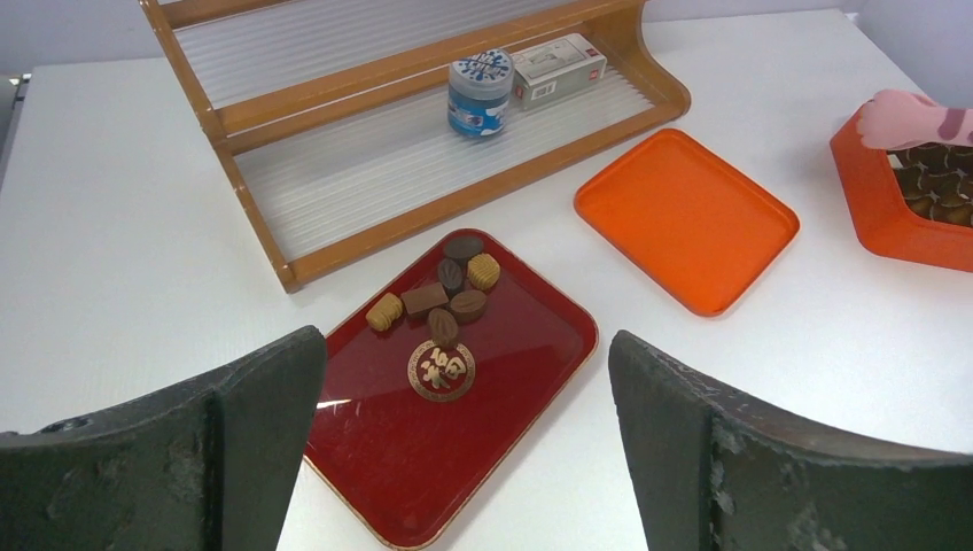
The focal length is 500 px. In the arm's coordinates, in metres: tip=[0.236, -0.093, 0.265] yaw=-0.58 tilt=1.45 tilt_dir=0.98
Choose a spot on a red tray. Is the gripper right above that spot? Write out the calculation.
Red tray: pixel (406, 450)
Spot straight below the gripper: (440, 485)
Gap right in the picture ~ -0.027 m
Gap up in the picture ~ 0.024 m
Picture right, in the arm's axes = (cos(yaw), sin(yaw)) = (cos(-0.58), sin(-0.58)) = (0.836, -0.548)
Picture up, in the arm's axes = (-sin(yaw), cos(yaw)) = (0.548, 0.836)
Move = gap right * picture right + gap up * picture up = -0.027 * (0.836, -0.548) + 0.024 * (0.548, 0.836) = (-0.009, 0.035) m
New position = tip + move = (0.236, -0.093) + (-0.009, 0.035) = (0.227, -0.058) m
Length of the move = sqrt((-0.009)**2 + 0.035**2) = 0.036 m
Lined up (within 0.02 m)? 0.036 >= 0.02, so no
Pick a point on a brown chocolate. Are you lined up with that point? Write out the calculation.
Brown chocolate: pixel (427, 297)
Spot straight below the gripper: (440, 485)
Gap right in the picture ~ -0.020 m
Gap up in the picture ~ 0.148 m
Picture right, in the arm's axes = (cos(yaw), sin(yaw)) = (cos(-0.58), sin(-0.58)) = (0.836, -0.548)
Picture up, in the arm's axes = (-sin(yaw), cos(yaw)) = (0.548, 0.836)
Move = gap right * picture right + gap up * picture up = -0.020 * (0.836, -0.548) + 0.148 * (0.548, 0.836) = (0.064, 0.135) m
New position = tip + move = (0.236, -0.093) + (0.064, 0.135) = (0.300, 0.042) m
Length of the move = sqrt(0.064**2 + 0.135**2) = 0.149 m
Lined up (within 0.02 m)? 0.149 >= 0.02, so no
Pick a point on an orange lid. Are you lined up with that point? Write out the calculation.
Orange lid: pixel (698, 224)
Spot straight below the gripper: (440, 485)
Gap right in the picture ~ 0.254 m
Gap up in the picture ~ 0.261 m
Picture right, in the arm's axes = (cos(yaw), sin(yaw)) = (cos(-0.58), sin(-0.58)) = (0.836, -0.548)
Picture up, in the arm's axes = (-sin(yaw), cos(yaw)) = (0.548, 0.836)
Move = gap right * picture right + gap up * picture up = 0.254 * (0.836, -0.548) + 0.261 * (0.548, 0.836) = (0.355, 0.079) m
New position = tip + move = (0.236, -0.093) + (0.355, 0.079) = (0.591, -0.014) m
Length of the move = sqrt(0.355**2 + 0.079**2) = 0.364 m
Lined up (within 0.02 m)? 0.364 >= 0.02, so no
